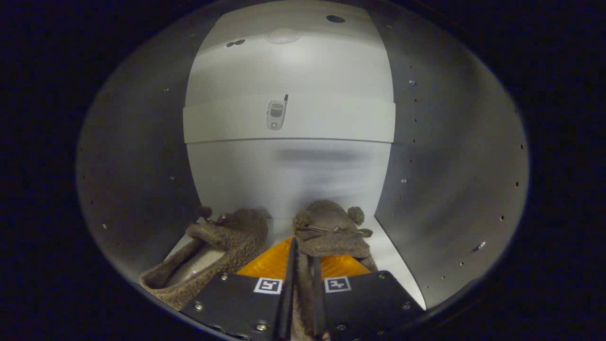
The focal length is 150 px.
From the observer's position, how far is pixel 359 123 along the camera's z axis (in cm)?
20.1

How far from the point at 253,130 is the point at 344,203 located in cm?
19.5

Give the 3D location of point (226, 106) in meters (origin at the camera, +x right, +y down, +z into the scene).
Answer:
(-0.121, -0.120, 0.188)

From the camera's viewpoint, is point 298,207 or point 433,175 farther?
point 298,207

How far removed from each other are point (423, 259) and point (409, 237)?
4.5cm

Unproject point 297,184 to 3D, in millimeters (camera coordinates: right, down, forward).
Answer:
(-14, 14, 238)

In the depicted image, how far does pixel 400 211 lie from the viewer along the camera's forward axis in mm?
185

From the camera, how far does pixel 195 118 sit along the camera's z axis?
0.189m

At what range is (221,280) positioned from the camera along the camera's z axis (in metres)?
0.056

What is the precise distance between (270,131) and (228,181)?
117mm

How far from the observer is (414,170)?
160 mm

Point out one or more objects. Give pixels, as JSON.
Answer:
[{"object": "shoe cabinet", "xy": [142, 156]}]

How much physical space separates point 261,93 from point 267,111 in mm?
34

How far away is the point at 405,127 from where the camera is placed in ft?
0.556

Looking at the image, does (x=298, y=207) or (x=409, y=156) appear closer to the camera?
(x=409, y=156)

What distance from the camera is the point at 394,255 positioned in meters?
0.169

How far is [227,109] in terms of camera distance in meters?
0.190

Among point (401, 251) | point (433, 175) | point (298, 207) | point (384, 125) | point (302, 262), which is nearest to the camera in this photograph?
point (302, 262)
